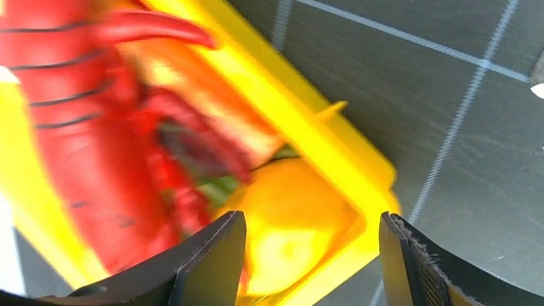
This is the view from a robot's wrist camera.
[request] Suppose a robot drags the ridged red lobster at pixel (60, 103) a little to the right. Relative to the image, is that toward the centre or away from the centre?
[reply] toward the centre
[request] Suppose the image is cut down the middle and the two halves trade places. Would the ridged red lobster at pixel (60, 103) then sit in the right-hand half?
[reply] yes
